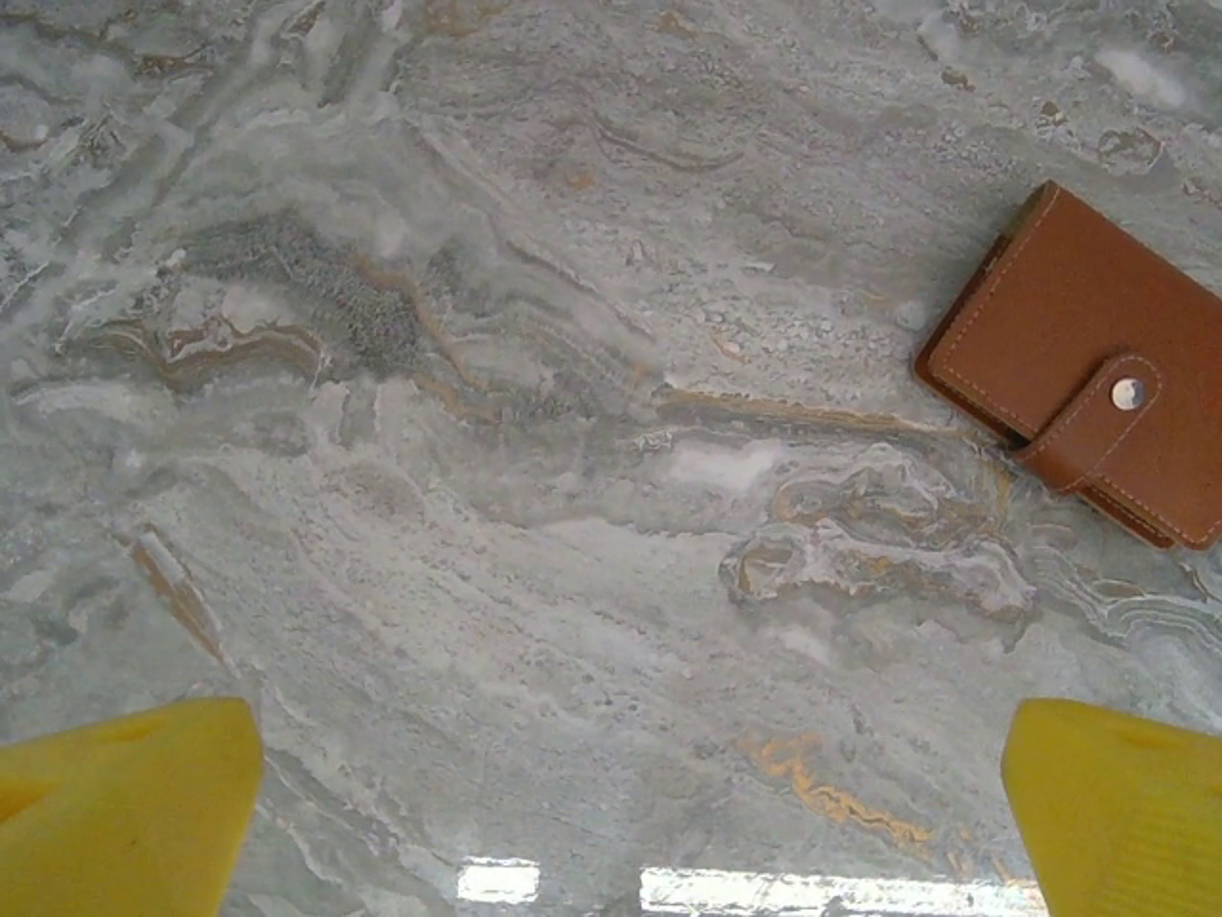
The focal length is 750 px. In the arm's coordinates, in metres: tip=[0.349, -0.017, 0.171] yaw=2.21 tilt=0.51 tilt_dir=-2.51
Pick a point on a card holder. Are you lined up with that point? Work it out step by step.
Card holder: pixel (1085, 363)
Where the gripper would land: (630, 596)
Gap right in the picture: about 0.141 m
Gap up in the picture: about 0.073 m
Picture right, in the arm's axes = (cos(yaw), sin(yaw)) = (cos(2.21), sin(2.21)) = (-0.597, 0.803)
Picture up, in the arm's axes = (-sin(yaw), cos(yaw)) = (-0.803, -0.597)
Move = gap right * picture right + gap up * picture up = 0.141 * (-0.597, 0.803) + 0.073 * (-0.803, -0.597) = (-0.143, 0.070) m
Target = tip + move = (0.349, -0.017) + (-0.143, 0.070) = (0.206, 0.053) m
Length of the move = sqrt((-0.143)^2 + 0.070^2) = 0.159 m
Lined up (within 0.02 m)? 0.159 >= 0.02, so no
